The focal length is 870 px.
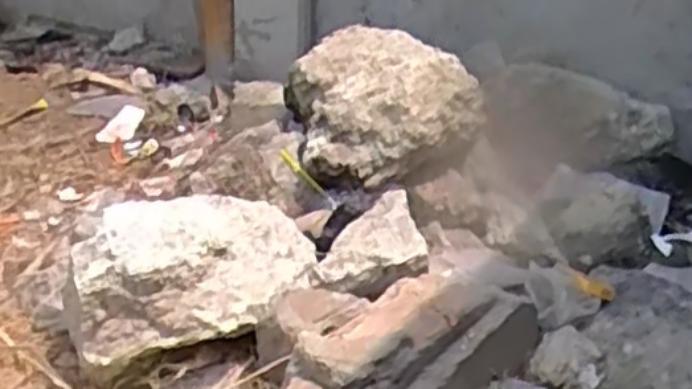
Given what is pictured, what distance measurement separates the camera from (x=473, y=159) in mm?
1677

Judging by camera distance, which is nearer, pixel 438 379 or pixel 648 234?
pixel 438 379

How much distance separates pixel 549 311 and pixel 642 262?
0.287 meters

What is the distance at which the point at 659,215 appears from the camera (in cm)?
149.7

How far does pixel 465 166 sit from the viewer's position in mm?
1680

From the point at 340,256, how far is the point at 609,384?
1.341ft

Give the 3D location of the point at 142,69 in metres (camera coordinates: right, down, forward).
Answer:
(-0.478, -0.293, 2.036)

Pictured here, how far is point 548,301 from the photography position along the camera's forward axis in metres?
1.240

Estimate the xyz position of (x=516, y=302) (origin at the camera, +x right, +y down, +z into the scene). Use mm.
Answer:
(228, 144, 1171)

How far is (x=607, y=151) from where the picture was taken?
1.632 meters

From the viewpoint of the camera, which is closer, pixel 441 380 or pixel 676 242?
pixel 441 380

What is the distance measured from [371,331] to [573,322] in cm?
32.5

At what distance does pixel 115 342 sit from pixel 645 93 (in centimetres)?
109.8

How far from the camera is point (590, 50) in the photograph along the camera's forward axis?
168.5 cm

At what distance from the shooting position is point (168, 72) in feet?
6.840

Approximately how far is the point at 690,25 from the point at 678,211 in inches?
13.12

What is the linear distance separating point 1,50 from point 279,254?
4.297ft

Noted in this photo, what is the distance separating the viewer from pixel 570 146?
164.4cm

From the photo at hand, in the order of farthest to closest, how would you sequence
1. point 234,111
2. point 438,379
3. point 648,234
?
point 234,111
point 648,234
point 438,379

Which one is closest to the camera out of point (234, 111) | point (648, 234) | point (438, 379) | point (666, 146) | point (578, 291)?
point (438, 379)

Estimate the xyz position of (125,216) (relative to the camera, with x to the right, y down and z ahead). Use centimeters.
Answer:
(-30.0, 3.0, 118.1)

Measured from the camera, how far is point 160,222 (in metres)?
1.186

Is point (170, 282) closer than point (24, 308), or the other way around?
point (170, 282)
